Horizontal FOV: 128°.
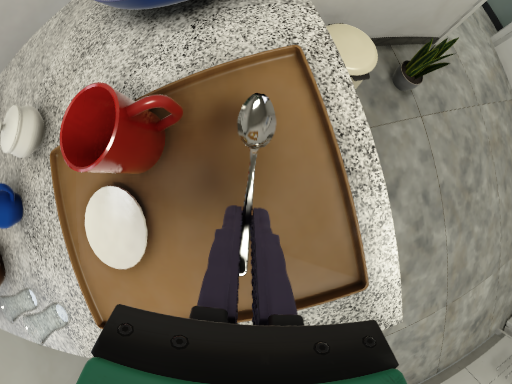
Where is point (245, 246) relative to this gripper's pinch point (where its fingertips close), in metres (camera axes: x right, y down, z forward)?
(-0.001, 0.022, -0.001)

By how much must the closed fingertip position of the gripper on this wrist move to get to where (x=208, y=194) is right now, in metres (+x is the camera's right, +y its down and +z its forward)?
(-0.043, -0.016, 0.072)

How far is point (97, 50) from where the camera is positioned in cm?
25.4

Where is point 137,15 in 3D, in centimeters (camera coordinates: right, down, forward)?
(-18.3, -27.3, 24.7)

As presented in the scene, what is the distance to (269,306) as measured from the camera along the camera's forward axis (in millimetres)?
76

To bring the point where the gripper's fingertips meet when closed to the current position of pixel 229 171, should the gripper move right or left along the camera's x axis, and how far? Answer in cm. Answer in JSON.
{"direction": "left", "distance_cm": 2.1}

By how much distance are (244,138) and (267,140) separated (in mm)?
17

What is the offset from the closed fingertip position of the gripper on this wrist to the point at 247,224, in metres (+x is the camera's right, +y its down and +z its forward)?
(0.001, 0.005, -0.003)

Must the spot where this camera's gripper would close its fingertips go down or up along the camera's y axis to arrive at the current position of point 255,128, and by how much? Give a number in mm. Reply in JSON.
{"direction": "up", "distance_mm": 67}

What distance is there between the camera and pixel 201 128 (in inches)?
9.37

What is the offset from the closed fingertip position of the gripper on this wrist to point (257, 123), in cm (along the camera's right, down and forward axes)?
(0.8, -7.1, 0.4)

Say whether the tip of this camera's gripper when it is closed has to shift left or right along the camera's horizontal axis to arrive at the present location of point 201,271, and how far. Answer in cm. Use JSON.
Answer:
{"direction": "left", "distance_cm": 5.4}

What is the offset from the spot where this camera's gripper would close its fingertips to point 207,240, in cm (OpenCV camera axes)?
(-4.5, 3.4, 7.3)

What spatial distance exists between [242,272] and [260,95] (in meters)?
0.14

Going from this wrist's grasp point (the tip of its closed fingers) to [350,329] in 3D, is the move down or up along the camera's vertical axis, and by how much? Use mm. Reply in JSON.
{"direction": "down", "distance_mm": 22}

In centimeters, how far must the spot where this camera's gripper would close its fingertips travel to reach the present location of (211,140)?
10.9

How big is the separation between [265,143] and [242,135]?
1.8cm

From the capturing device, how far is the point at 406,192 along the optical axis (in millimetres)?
1036

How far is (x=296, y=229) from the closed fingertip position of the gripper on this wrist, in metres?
0.08

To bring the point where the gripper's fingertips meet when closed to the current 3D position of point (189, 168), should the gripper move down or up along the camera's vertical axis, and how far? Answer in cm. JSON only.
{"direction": "up", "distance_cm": 4.4}
